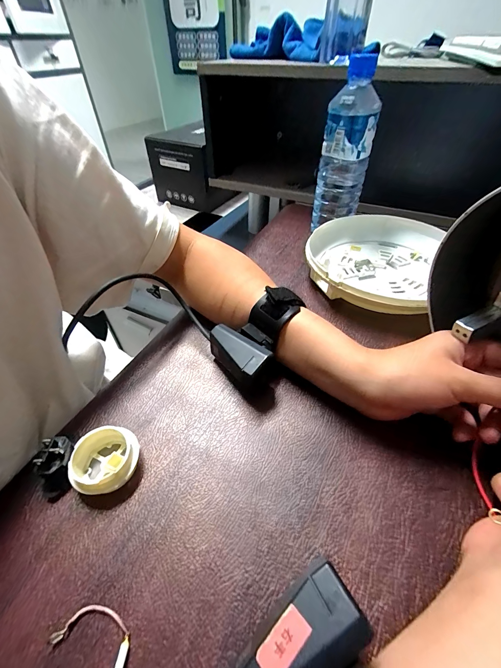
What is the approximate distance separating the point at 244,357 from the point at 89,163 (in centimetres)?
20.5

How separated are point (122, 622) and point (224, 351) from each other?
0.184 m

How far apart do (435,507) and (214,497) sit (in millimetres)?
155

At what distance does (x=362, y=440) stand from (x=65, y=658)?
22.5 cm

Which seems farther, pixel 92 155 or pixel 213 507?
pixel 92 155

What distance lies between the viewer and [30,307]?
0.739 ft

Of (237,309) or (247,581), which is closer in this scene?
(247,581)

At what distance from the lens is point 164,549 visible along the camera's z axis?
0.188m

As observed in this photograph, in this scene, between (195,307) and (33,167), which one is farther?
(195,307)

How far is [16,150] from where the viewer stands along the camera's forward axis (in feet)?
0.638

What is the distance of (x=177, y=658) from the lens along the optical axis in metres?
0.154

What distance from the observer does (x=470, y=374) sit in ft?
0.656

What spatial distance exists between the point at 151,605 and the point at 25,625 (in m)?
0.069

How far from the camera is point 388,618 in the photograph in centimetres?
16.3

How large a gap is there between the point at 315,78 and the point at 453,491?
583mm

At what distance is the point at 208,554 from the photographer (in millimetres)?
186

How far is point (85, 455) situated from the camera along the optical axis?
0.221 metres

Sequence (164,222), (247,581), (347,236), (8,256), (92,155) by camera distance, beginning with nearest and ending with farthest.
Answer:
(247,581) → (8,256) → (92,155) → (164,222) → (347,236)

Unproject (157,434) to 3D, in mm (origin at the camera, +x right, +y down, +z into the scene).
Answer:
(-78, 84, 243)

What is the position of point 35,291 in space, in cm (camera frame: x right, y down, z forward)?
(-16.7, -3.3, 22.4)

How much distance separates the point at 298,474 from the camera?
219mm

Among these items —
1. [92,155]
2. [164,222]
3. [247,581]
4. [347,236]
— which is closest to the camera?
[247,581]

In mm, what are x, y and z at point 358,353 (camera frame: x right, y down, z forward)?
(86, 15, 231)
